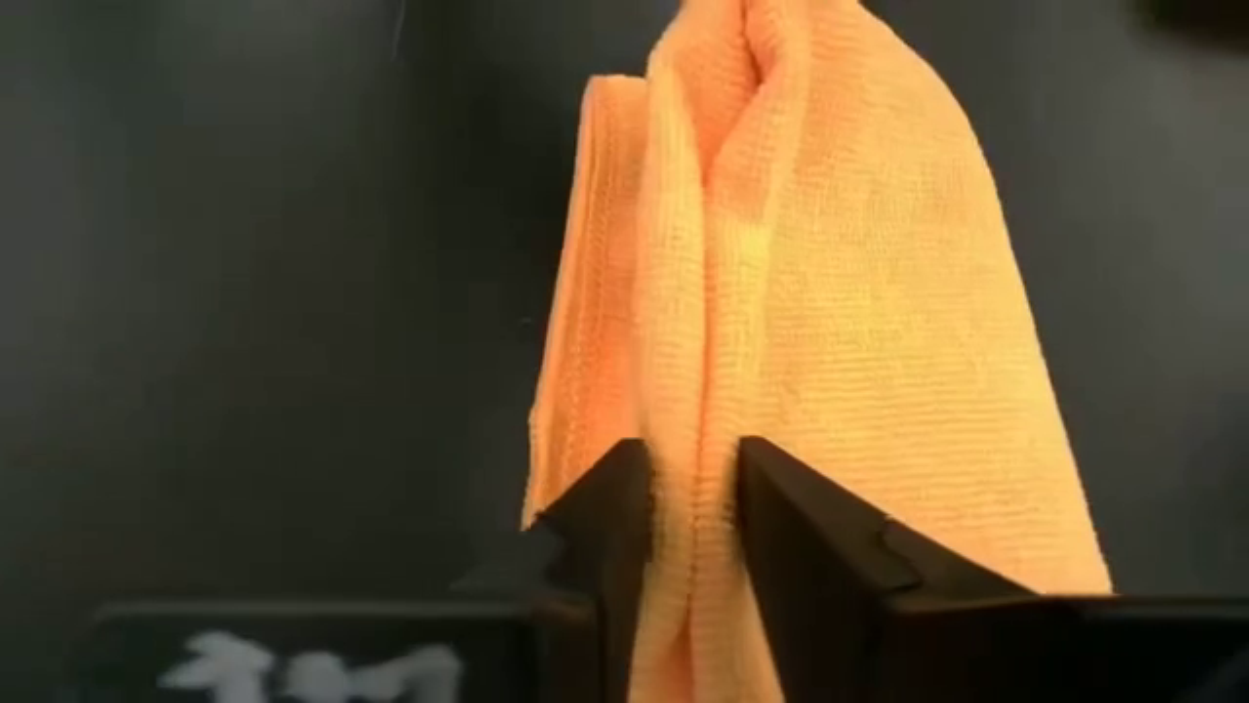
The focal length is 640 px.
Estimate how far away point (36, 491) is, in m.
0.12
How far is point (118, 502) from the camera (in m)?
0.12
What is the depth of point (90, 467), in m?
0.12
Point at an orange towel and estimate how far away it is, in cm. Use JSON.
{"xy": [687, 422], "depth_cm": 10.3}
